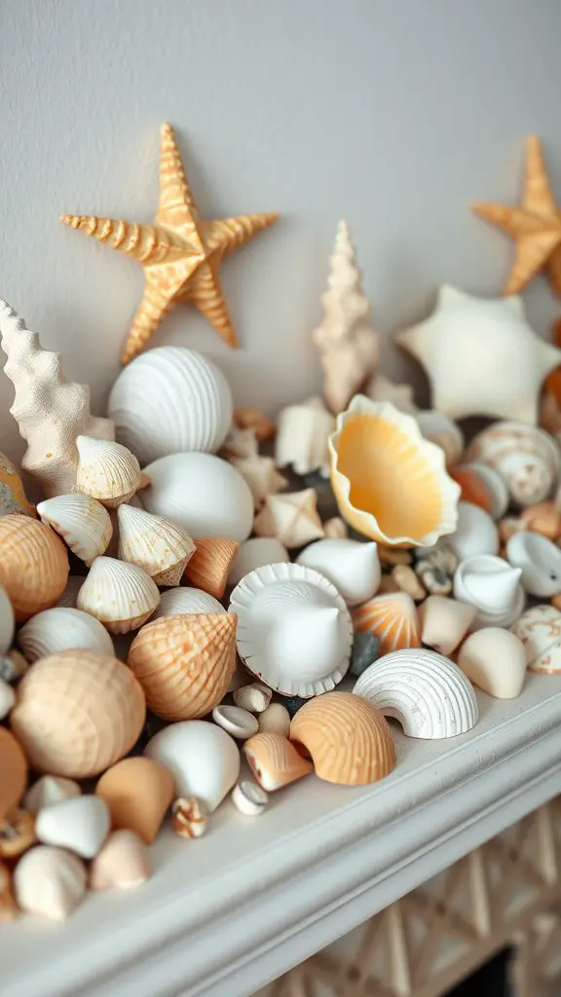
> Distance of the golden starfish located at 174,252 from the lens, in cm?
57.0 cm
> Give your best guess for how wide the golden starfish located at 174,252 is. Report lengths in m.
0.107 m
